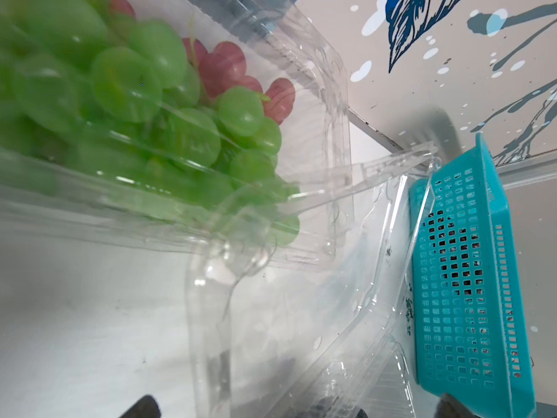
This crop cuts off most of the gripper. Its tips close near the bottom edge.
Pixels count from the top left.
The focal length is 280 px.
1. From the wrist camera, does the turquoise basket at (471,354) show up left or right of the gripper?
right
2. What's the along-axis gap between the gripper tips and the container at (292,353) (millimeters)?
95 millimeters
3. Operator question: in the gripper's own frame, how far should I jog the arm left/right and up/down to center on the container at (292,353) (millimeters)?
2 millimeters left, then 76 millimeters down
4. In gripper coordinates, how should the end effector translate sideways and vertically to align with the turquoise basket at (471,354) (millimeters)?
203 millimeters right, then 162 millimeters down
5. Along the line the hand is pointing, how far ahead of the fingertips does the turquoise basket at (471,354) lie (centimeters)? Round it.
18 centimeters
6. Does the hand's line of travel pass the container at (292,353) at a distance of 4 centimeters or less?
no
